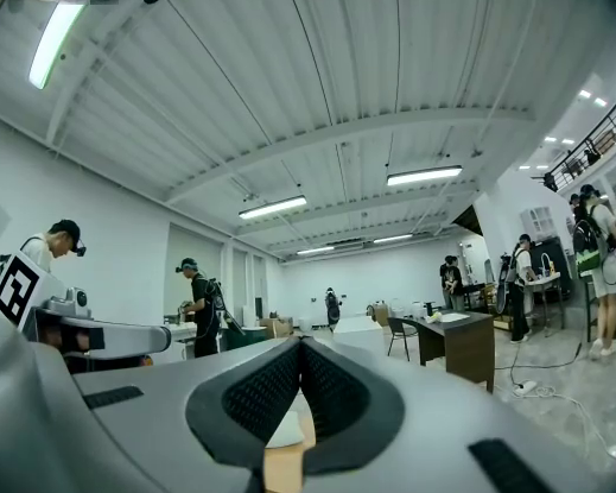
Prompt: How much further from the camera does the spot at pixel (236,207) appear to be than the spot at pixel (146,242)? Answer in meters. A rough figure will do.
Response: Approx. 1.1 m

Prompt: Is distance camera to the spot at pixel (455,193) smaller than 1.3 m? Write 1 for yes and 0 for no.
Response: 0

Prompt: Please report the distance between the lens and the spot at pixel (431,307). Answer in meters. A rough figure will do.
Response: Approx. 1.5 m

Prompt: So how far away from us is the spot at pixel (462,248) in this picture? Answer in meters. A rough figure will do.
Response: Approx. 4.4 m

Prompt: From where this photo was taken, how far away is the spot at pixel (380,108)? Answer in meters. A rough figure will do.
Response: Approx. 1.6 m

Prompt: I want to know how far the spot at pixel (381,150) is from the camera. Answer in meters. A rough figure will do.
Response: Approx. 2.2 m

